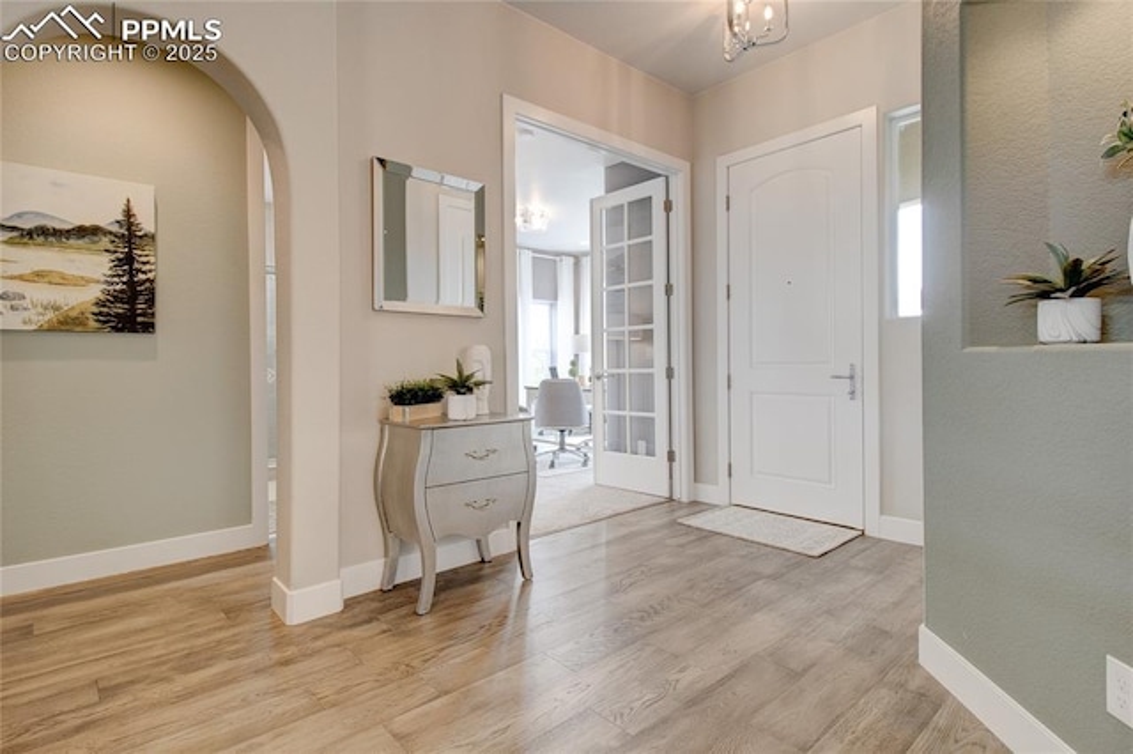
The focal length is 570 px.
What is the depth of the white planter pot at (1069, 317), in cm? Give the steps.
Endpoints: (1036, 320), (1102, 320)
Actual size ≈ 17.6 cm
Apparent size = 1102 − 1036 = 66 px
Distance = focal length × actual size / apparent size = 570 × 17.6 / 66 = 152.0 cm
